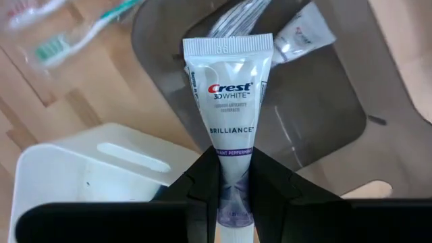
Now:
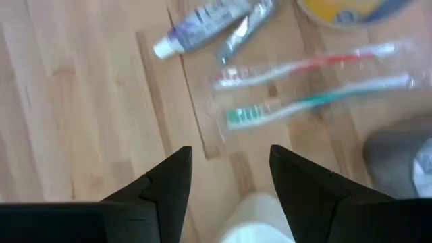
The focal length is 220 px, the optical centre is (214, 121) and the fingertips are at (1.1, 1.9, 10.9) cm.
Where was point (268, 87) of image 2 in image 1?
[70, 10]
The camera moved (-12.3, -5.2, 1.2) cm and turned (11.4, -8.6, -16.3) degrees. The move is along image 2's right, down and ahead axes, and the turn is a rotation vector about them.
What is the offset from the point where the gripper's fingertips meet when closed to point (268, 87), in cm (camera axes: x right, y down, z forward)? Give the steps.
Match in image 1: (70, 10)
Lens distortion: small
Corrected for the turn = (70, 10) rotated by (-11.4, 8.6, 16.3) degrees = (147, 40)
Parallax in x = 147 - 268 = -121 px
Pixels from centre = 147 - 214 = -67 px
Depth = (focal length × move right - pixels from centre × move ahead) / parallax = (220 × (-12.3) - (-67) × 1.2) / (-121) = (-2706 - (-80.4)) / (-121) = -2625.6 / (-121) = 21.7 cm
Right of the camera = (x - centre x) × depth / focal length = (268 - 214) × 21.7 / 220 = 5.3 cm
Down from the camera = (y - centre y) × depth / focal length = (87 - 121) × 21.7 / 220 = -3.4 cm
From the fingertips = (right, down, depth) - fingertips = (5.3, -3.4, 21.7) - (1.1, 1.9, 10.9) = (4.2, -5.3, 10.8) cm
Between the fingers? no
